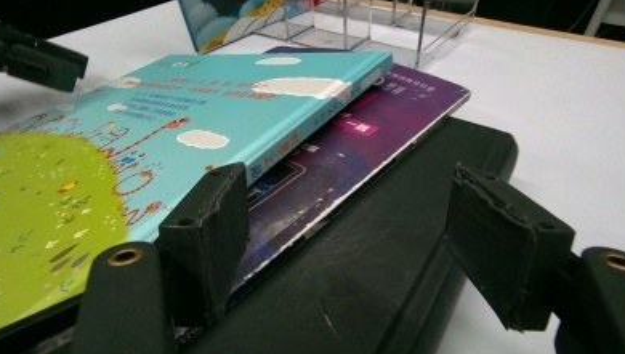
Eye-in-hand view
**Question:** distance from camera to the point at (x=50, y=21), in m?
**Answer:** 0.833 m from the camera.

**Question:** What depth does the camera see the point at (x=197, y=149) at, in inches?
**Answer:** 6.5 in or so.

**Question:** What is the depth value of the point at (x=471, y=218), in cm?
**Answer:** 8.5 cm from the camera.

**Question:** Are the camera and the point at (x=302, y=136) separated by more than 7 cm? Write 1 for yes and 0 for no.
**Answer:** 1

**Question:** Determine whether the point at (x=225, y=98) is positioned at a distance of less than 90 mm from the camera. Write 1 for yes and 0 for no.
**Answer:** 0

